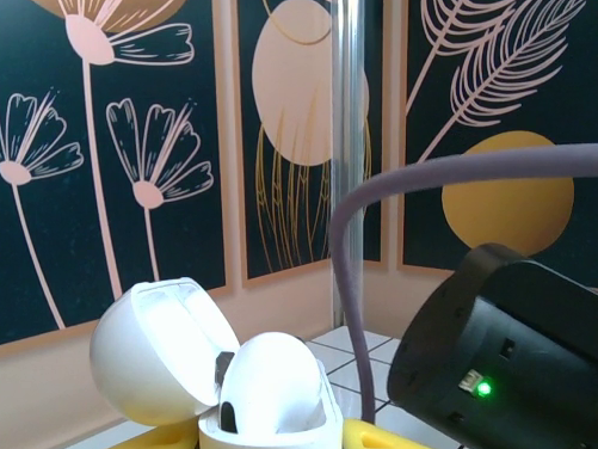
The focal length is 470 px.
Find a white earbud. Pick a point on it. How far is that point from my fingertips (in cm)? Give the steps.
Where the fingertips would meet: pixel (273, 443), depth: about 9.4 cm
White earbud: pixel (272, 381), depth: about 7.3 cm
Forward = object depth - fingertip depth = 7.3 - 9.4 = -2.1 cm
Right of the fingertips: about 0.0 cm
Down from the fingertips: about -1.7 cm
Distance = sqrt(forward^2 + right^2 + down^2) = sqrt((-2.1)^2 + 0.0^2 + (-1.7)^2) = 2.7 cm
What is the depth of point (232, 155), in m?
0.649
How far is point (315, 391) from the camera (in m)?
0.075
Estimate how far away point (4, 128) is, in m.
0.440
